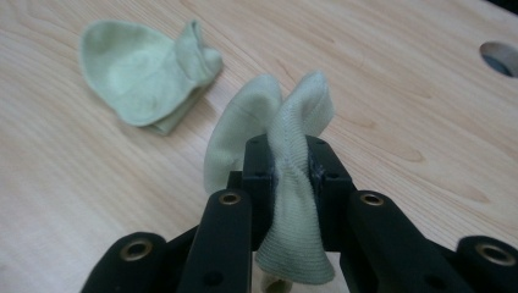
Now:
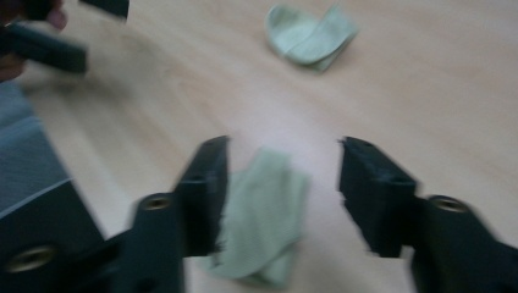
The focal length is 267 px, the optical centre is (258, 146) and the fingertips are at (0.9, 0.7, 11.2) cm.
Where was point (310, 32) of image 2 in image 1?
[161, 61]
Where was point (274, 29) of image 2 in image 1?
[102, 56]
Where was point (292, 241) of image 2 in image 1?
out of view
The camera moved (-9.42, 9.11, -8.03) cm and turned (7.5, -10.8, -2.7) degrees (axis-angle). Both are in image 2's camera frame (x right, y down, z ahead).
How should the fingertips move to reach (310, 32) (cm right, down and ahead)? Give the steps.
Same point in image 1: (161, 61)
Lens distortion: small
With the camera's turn undone = (161, 61) rotated by (-7.5, 10.8, 2.7) degrees = (220, 98)
Disparity in x = 220 − 310 = -90 px
Pixels from centre = 220 − 258 = -38 px
Depth = (focal length × move right − pixels from centre × move ahead) ÷ disparity = (267 × (-9.42) − (-38) × (-8.03)) ÷ (-90) = (-2515.14 − 305.14) ÷ (-90) = -2820.28 ÷ (-90) = 31.3 cm
Right of the camera ≈ 6.2 cm
Down from the camera ≈ -13.5 cm
From the fingertips = (right, down, depth) − fingertips = (6.2, -13.5, 31.3) − (0.9, 0.7, 11.2) = (5.3, -14.2, 20.1) cm
Between the fingers? no
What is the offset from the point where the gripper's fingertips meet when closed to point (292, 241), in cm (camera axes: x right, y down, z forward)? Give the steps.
Same point in image 1: out of view, so can't triangulate
Depth by eye ≈ 17.9 cm
Right of the camera = (x − centre x) × depth ÷ focal length = (292 − 258) × 17.9 ÷ 267 = 2.3 cm
Down from the camera = (y − centre y) × depth ÷ focal length = (241 − 146) × 17.9 ÷ 267 = 6.4 cm
From the fingertips = (right, down, depth) − fingertips = (2.3, 6.4, 17.9) − (0.9, 0.7, 11.2) = (1.4, 5.7, 6.7) cm
Between the fingers? no
